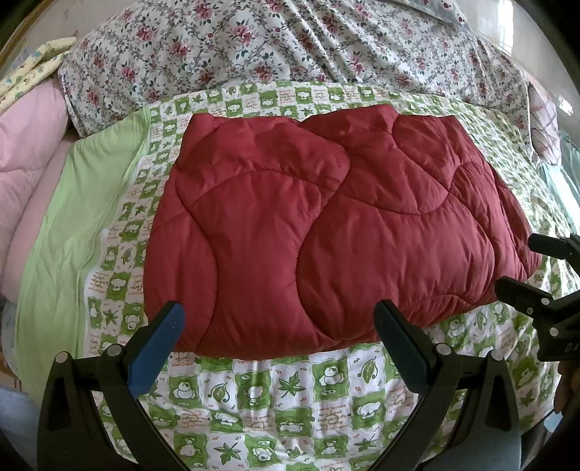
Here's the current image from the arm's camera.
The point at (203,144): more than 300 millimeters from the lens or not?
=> no
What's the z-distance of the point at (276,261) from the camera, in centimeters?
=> 16.5 centimeters
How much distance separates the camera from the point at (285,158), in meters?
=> 0.218 meters
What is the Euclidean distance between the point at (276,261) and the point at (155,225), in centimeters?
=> 13.3 centimeters
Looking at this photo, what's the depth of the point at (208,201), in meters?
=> 0.199 meters
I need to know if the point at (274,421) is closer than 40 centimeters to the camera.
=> yes
